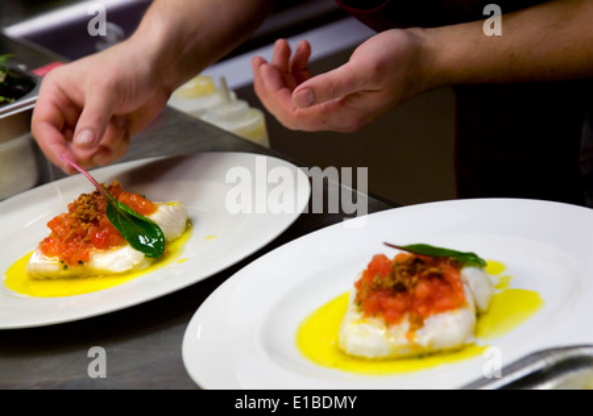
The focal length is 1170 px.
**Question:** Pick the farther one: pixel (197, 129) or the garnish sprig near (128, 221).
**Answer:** Pixel (197, 129), I'd say.

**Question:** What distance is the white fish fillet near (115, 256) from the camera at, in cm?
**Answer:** The white fish fillet near (115, 256) sits about 76.2 cm away.

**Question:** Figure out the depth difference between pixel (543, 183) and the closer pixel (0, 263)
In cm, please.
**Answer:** by 18.3 cm

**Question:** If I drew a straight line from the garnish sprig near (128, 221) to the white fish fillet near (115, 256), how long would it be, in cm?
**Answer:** They're about 2.8 cm apart.

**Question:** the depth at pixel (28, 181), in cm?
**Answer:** Its depth is about 91.3 cm.

